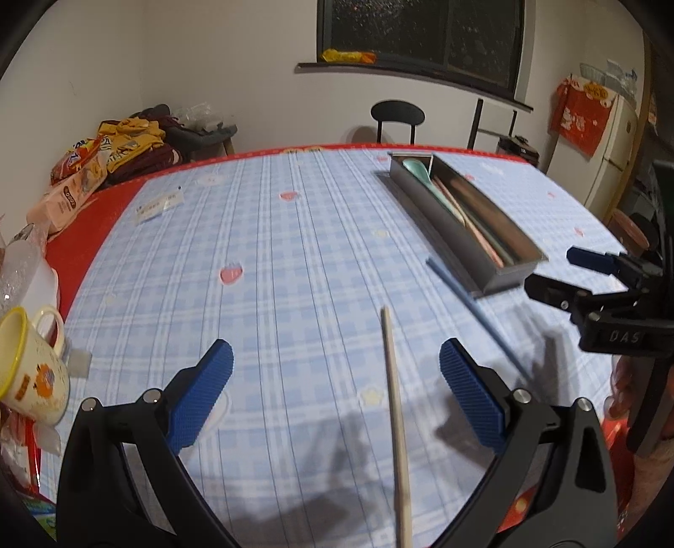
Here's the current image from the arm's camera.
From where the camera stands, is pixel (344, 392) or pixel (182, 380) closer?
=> Pixel (182, 380).
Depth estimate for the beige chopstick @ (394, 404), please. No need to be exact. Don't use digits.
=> One hundred sixty-three millimetres.
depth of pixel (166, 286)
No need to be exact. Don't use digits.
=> Two hundred thirty-four millimetres.
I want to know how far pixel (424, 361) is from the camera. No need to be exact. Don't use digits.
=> One hundred eighty-nine millimetres.
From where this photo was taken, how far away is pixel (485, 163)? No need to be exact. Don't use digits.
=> Five hundred thirty-eight millimetres.
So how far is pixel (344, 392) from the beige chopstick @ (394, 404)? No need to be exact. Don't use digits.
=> Thirty-seven millimetres.
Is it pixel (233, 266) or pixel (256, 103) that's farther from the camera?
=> Pixel (256, 103).
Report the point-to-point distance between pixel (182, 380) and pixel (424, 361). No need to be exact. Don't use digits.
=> One hundred seventy-two millimetres.
